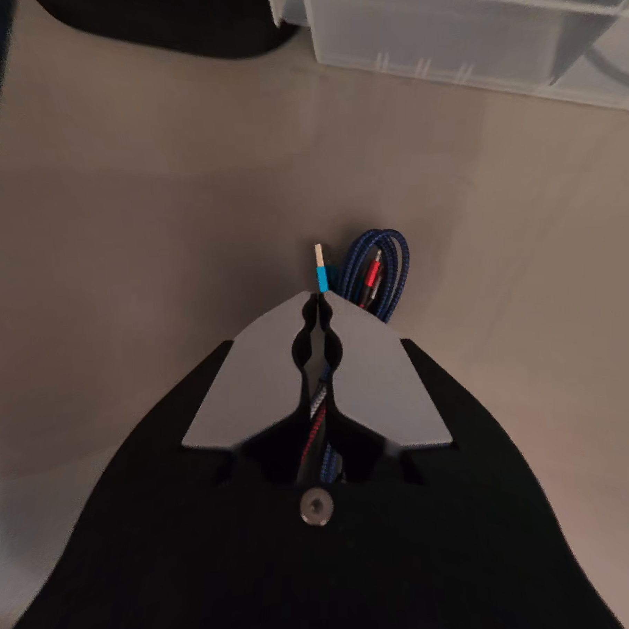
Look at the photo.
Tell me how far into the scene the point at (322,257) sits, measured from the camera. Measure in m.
Around 0.168 metres
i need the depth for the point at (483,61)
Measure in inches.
Around 5.6 inches
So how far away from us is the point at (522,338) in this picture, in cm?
Around 15.8 centimetres
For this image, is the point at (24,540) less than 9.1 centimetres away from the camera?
No
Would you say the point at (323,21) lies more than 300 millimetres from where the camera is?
No
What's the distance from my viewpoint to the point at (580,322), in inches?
Around 6.1 inches
